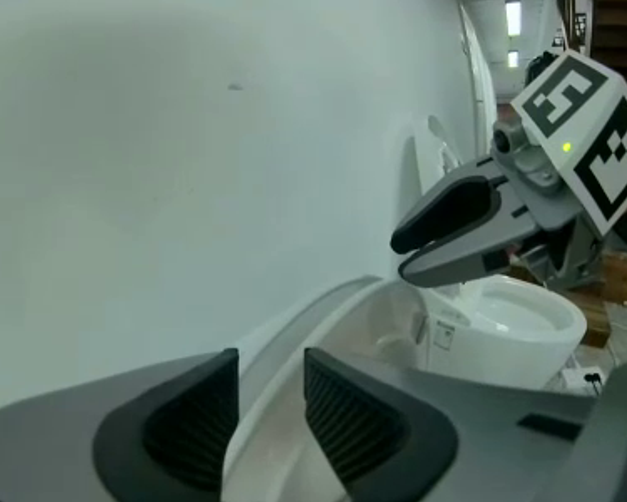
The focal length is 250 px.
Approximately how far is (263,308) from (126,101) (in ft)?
1.270

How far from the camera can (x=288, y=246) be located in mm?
467

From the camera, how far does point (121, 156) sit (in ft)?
0.743

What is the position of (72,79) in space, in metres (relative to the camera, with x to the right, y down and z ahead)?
(-0.257, -0.186, 0.159)

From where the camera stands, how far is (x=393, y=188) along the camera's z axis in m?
0.787

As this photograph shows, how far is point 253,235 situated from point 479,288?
0.842 meters

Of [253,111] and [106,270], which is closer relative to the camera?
[106,270]

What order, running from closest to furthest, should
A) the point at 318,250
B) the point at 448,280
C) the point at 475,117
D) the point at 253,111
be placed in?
the point at 448,280, the point at 253,111, the point at 318,250, the point at 475,117

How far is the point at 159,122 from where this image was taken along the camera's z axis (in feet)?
0.825

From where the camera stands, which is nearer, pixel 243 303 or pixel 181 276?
pixel 181 276

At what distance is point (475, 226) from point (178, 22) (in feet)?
1.354

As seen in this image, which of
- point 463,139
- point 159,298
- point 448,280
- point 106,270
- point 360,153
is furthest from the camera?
point 463,139

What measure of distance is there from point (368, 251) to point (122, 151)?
0.635m

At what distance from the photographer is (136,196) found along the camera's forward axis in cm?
25.0

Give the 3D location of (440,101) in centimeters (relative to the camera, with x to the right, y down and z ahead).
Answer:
(69.7, -76.0, 115.9)

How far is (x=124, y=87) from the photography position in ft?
0.679

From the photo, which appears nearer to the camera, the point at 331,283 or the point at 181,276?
the point at 181,276

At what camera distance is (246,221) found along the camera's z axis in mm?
385

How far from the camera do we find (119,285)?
253mm

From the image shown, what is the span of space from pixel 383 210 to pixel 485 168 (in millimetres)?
579

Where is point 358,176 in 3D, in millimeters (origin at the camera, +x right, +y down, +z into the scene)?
(116, -184, 617)

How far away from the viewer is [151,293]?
0.287 m

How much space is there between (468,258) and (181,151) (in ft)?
1.073
